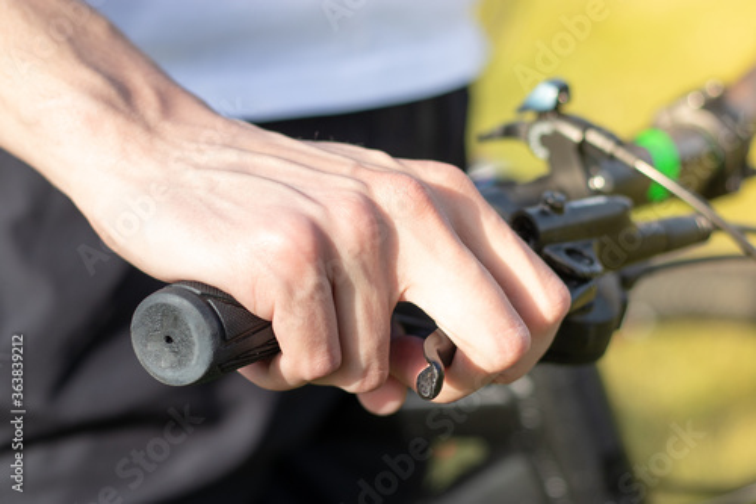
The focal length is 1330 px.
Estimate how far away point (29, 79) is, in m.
0.523
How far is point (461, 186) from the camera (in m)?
0.537
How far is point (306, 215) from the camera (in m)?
0.490
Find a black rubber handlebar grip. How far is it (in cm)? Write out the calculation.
Location: (197, 335)
Opposite edges: (132, 330), (277, 342)
Size in pixels = √((277 - 132)² + (342 - 330)²) = 145 px
Real size ≈ 5.2 cm
Depth = focal length · real size / size in pixels = 1330 · 5.2 / 145 = 47.7 cm
